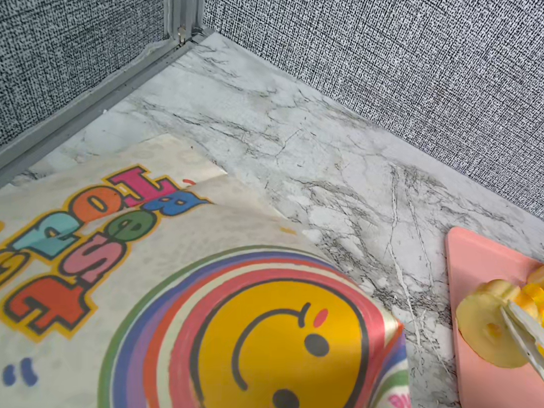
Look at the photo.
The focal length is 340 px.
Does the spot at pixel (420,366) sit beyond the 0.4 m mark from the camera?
No
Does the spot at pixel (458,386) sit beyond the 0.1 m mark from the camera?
Yes
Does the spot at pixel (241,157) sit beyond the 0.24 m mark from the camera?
Yes
